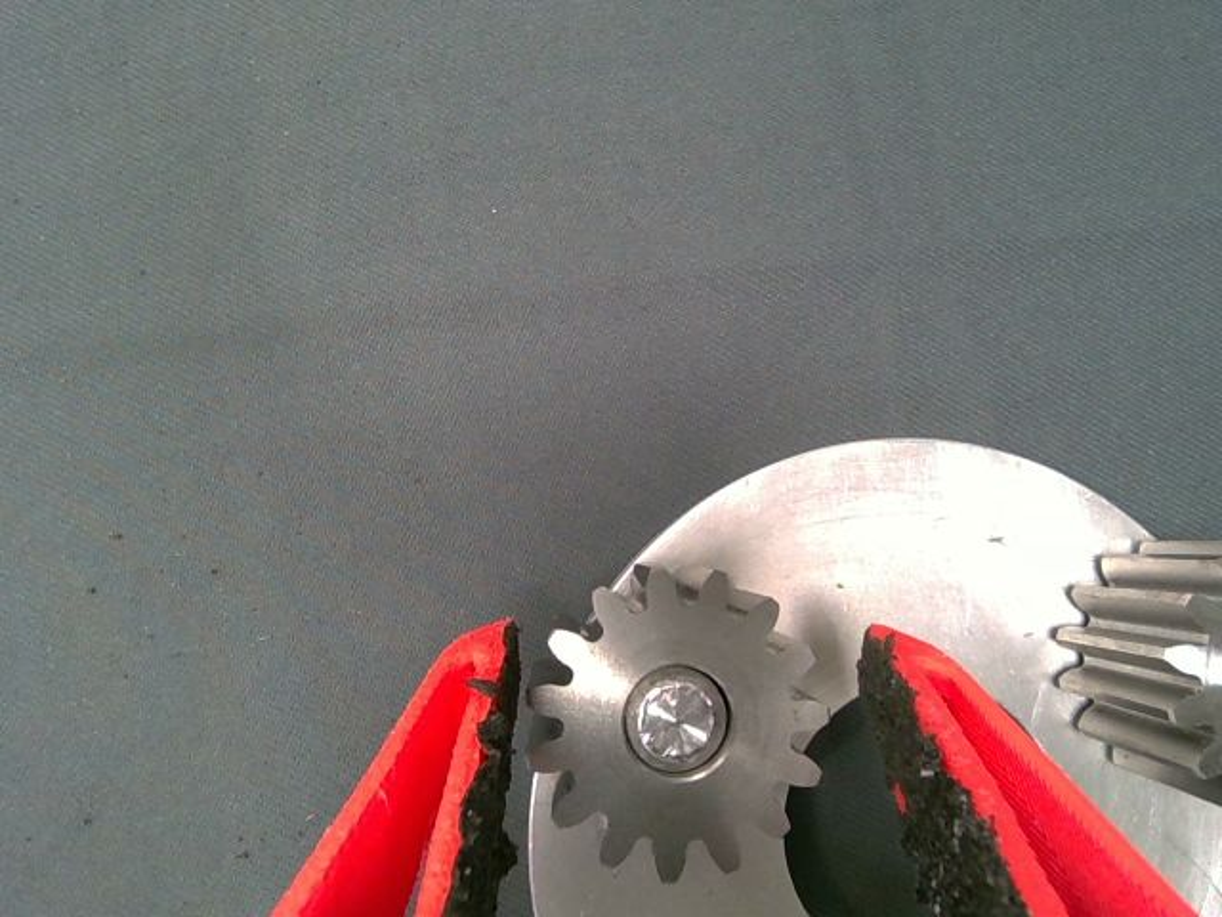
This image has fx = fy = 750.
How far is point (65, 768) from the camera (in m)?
0.13
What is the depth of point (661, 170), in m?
0.15
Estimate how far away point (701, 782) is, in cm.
9.4
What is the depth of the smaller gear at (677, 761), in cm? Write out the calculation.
Physical size ≈ 3.9 cm
Edge pixels: (677, 574), (677, 879)
Size in pixels = 879 - 574 = 305 px
Distance from the camera = focal length · physical size / size in pixels = 750 · 3.9 / 305 = 9.6 cm
